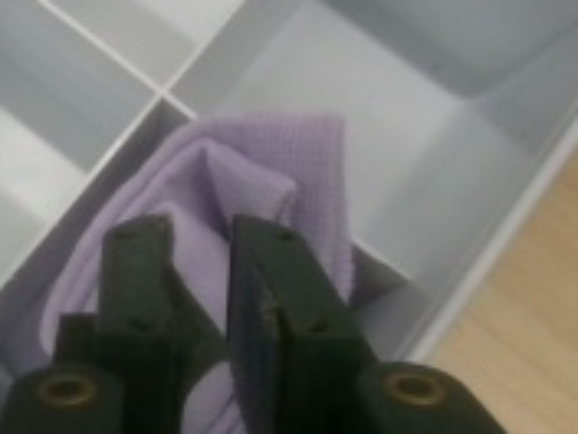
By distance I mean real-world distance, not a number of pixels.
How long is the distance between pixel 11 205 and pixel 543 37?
137mm

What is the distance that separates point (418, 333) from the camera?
0.117 metres

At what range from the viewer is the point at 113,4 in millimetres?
197

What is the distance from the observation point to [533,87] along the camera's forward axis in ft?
0.582

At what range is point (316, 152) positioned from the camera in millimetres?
108

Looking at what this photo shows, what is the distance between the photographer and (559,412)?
0.668 ft

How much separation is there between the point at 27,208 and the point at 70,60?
1.87 inches

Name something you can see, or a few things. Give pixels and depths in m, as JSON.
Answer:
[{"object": "crumpled lilac cloth", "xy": [290, 169], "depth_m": 0.111}]

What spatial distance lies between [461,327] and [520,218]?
86 mm

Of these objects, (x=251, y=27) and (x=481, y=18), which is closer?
(x=251, y=27)

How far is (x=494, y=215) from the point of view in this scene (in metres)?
0.128

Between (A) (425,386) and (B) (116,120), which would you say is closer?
(A) (425,386)

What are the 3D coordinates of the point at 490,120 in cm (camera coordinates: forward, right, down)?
(19.6, 4.9, -2.4)

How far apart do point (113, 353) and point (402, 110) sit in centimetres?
15.0

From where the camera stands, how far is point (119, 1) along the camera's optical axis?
0.197 meters

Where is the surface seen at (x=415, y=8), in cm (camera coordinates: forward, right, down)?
(20.2, 3.2, -5.5)

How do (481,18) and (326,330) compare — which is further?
(481,18)

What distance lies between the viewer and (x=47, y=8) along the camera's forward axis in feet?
0.447
